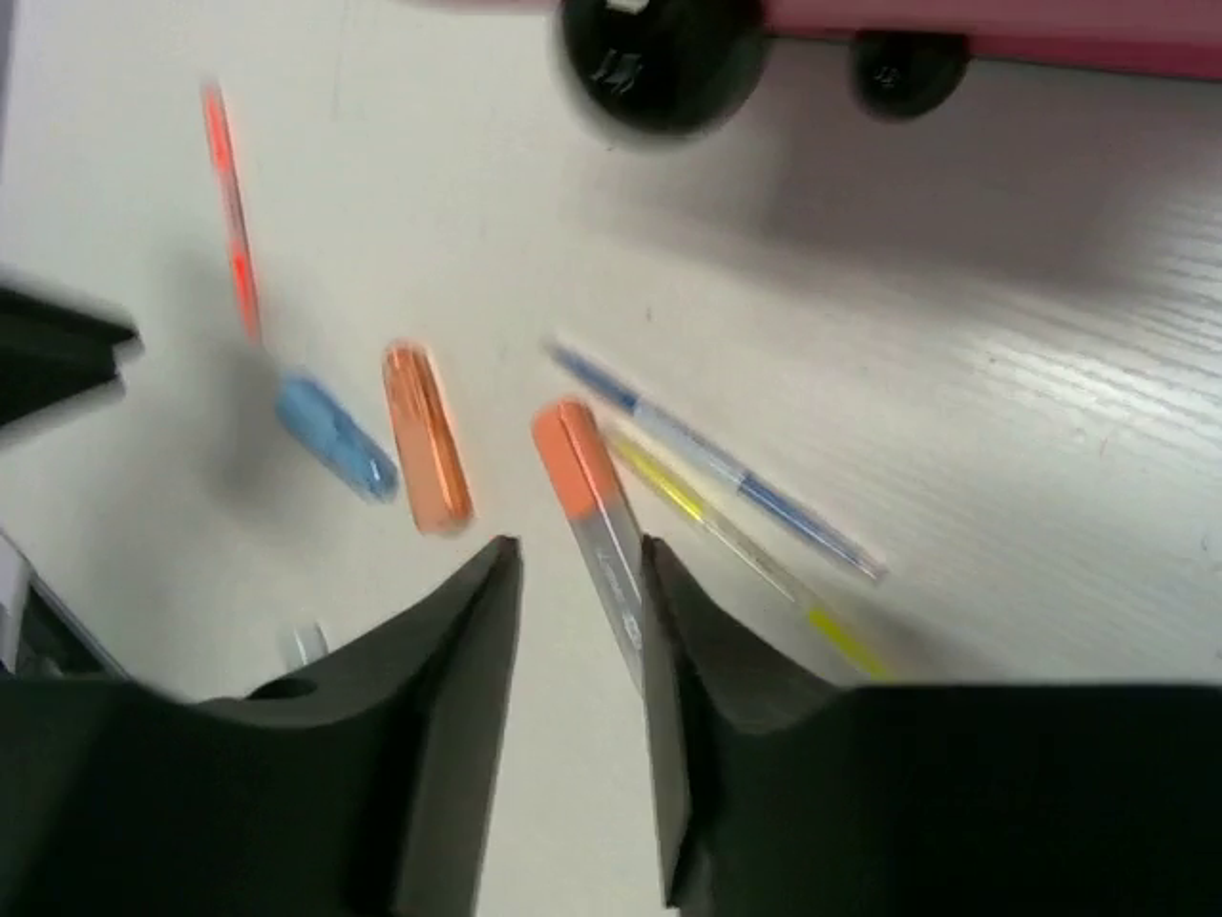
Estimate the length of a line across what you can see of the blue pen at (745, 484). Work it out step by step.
Physical size ≈ 15.5 cm
Edges: (545, 344), (880, 578)
Apparent size = √((880 − 545)² + (578 − 344)²) = 409 px
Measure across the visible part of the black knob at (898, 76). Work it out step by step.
Physical size ≈ 2.7 cm
Edges: (852, 76), (961, 76)
Apparent size = 961 − 852 = 109 px
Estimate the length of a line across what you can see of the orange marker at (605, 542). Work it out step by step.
Physical size ≈ 2.3 cm
Edges: (582, 552), (639, 529)
Apparent size = √((639 − 582)² + (552 − 529)²) = 61 px
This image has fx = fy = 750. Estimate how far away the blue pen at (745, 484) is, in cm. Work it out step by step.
Depth = focal length × physical size / apparent size = 750 × 15.5 / 409 = 28.4 cm
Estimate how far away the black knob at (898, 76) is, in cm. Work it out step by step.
Depth = focal length × physical size / apparent size = 750 × 2.7 / 109 = 18.6 cm
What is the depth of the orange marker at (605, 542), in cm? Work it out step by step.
Depth = focal length × physical size / apparent size = 750 × 2.3 / 61 = 28.3 cm
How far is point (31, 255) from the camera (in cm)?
53.7
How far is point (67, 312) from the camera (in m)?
0.297
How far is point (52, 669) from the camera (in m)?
0.535
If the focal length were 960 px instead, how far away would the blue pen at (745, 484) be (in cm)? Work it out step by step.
Depth = focal length × physical size / apparent size = 960 × 15.5 / 409 = 36.4 cm
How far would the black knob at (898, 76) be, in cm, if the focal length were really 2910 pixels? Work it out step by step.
Depth = focal length × physical size / apparent size = 2910 × 2.7 / 109 = 72.1 cm
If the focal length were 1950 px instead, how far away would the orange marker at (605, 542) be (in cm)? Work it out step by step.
Depth = focal length × physical size / apparent size = 1950 × 2.3 / 61 = 73.5 cm
